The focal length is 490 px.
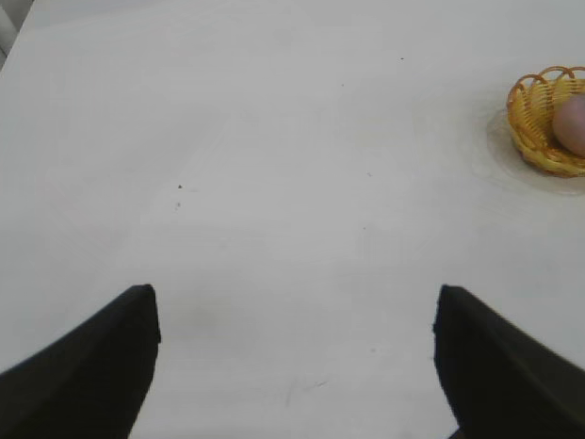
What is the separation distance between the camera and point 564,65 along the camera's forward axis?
1.772 ft

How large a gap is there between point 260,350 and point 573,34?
0.521m

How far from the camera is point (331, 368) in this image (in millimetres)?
350

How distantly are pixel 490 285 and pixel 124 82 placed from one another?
1.338ft

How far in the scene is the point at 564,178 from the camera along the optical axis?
1.465ft

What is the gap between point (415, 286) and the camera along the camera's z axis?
38.6 cm

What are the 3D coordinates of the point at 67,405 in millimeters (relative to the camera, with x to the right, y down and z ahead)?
(-34, 28, 76)

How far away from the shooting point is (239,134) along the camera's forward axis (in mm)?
476

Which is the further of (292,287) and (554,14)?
(554,14)

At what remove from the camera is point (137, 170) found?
449 millimetres

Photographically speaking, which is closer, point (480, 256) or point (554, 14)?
point (480, 256)

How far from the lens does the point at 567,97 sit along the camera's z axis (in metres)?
0.453

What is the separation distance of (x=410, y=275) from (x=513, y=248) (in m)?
0.093

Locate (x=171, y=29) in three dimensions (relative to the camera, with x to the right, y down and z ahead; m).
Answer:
(-0.140, -0.221, 0.567)

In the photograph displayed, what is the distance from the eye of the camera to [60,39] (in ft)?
1.817

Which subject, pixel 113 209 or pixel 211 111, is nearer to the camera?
pixel 113 209

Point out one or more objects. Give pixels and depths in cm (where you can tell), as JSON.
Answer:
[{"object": "basket", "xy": [531, 117], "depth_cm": 45.5}, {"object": "peach", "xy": [578, 125]}]

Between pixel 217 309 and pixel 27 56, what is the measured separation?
0.376 m
